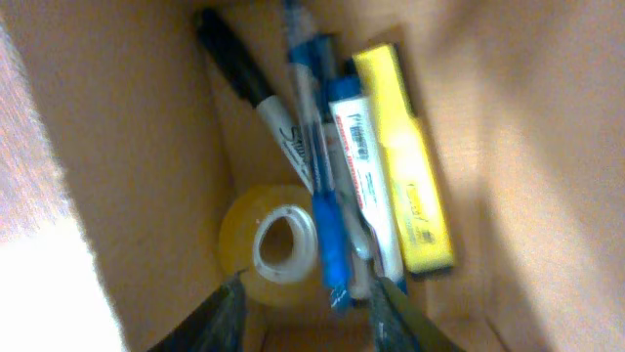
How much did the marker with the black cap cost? I can't tell its price from the photo.
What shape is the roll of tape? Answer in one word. Round
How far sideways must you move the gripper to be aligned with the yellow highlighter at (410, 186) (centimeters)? Right by 4.7 cm.
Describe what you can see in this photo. The camera looks down into a brown cardboard box holding several pens and markers, a roll of tape and a long yellow object. Two dark gripper fingers show at the bottom edge. The picture is rather blurry.
